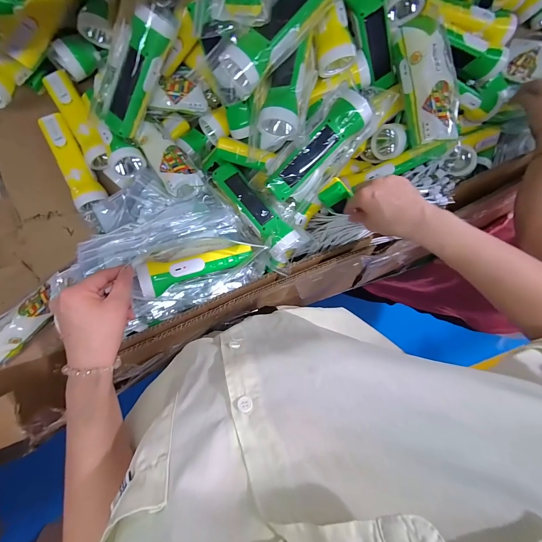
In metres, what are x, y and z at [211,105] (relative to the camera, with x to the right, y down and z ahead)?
(-0.093, -0.253, 0.394)

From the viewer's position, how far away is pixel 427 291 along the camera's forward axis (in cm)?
68.0

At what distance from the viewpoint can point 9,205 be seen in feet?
1.454

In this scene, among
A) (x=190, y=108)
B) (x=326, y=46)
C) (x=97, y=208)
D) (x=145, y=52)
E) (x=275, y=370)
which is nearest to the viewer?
(x=275, y=370)

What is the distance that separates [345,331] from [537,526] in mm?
258

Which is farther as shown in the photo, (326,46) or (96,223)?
(96,223)

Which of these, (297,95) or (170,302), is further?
(170,302)

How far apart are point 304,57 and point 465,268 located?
32.6 centimetres

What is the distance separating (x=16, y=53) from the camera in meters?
0.342

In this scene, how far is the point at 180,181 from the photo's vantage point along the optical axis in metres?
0.384

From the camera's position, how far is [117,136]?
0.392 metres

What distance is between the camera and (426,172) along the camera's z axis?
0.455 m

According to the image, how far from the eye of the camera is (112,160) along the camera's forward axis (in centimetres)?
38.9

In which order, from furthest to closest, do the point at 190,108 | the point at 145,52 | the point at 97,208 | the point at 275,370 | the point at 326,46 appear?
the point at 97,208 > the point at 190,108 > the point at 326,46 > the point at 145,52 > the point at 275,370

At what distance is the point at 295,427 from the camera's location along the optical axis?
19.1cm

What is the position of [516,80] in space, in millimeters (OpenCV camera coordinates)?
(493, -386, 548)

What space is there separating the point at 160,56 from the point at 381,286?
741 millimetres

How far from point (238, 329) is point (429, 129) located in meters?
0.382

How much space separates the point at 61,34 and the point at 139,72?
0.151 meters

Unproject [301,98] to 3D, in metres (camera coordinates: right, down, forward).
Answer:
(0.039, -0.229, 0.346)

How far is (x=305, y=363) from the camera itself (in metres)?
0.230

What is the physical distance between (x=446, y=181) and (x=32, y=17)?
66.4 centimetres

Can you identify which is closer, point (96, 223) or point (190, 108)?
point (190, 108)
